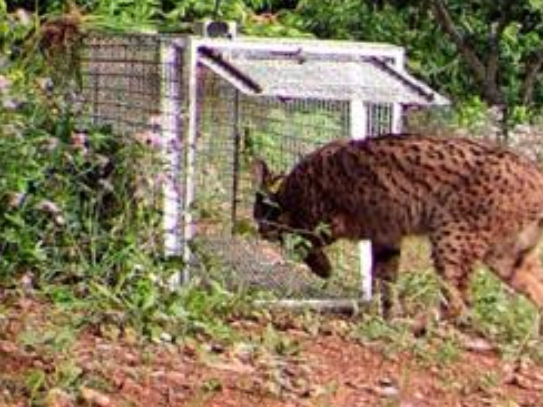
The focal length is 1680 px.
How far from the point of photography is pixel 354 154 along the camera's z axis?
25.2 ft

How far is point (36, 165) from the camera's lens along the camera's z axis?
700 centimetres

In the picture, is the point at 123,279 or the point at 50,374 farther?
the point at 123,279

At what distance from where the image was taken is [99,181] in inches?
293

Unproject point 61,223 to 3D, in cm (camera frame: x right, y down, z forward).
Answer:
(-86, 8, 690)

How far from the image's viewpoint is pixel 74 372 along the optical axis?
5.36 meters

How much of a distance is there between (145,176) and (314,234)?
95 centimetres

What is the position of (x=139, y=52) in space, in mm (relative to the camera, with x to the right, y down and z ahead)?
(-602, -688, 7637)

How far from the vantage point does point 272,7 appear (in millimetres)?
16454

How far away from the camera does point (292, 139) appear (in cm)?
878

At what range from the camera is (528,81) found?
14858 mm

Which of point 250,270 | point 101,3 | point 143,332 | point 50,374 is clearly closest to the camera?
point 50,374

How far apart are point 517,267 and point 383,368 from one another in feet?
5.13

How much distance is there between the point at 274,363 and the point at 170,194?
130cm

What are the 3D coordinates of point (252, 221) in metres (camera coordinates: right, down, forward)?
(-0.09, 0.08, 8.01)

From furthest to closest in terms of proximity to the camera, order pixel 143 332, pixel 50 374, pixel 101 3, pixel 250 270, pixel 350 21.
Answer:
pixel 350 21 → pixel 101 3 → pixel 250 270 → pixel 143 332 → pixel 50 374

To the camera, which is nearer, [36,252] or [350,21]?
[36,252]

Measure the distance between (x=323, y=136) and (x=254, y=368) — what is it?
114 inches

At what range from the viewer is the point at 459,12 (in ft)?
47.8

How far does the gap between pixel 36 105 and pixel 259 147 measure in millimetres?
1532

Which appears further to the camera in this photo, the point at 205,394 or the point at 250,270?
the point at 250,270

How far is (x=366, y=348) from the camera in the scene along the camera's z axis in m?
6.72

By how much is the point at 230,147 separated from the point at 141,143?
116 cm
